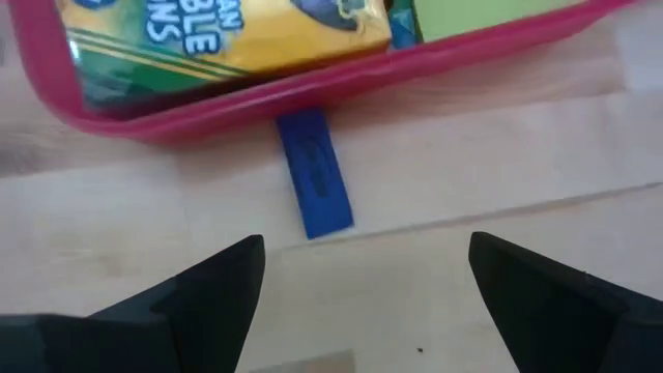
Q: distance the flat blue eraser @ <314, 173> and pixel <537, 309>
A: They're about 8.5 cm apart.
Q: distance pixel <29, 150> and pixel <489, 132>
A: They're about 18.4 cm apart.
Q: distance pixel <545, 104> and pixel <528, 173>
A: They're about 3.3 cm apart.
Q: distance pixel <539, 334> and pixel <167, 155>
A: They're about 13.3 cm apart.
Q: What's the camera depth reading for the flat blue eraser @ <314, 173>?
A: Roughly 13.2 cm from the viewpoint.
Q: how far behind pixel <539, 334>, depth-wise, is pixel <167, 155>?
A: About 5.5 cm.
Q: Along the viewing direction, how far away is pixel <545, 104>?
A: I'd estimate 14.9 cm.
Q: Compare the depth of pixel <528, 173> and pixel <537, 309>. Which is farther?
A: I think pixel <528, 173>.
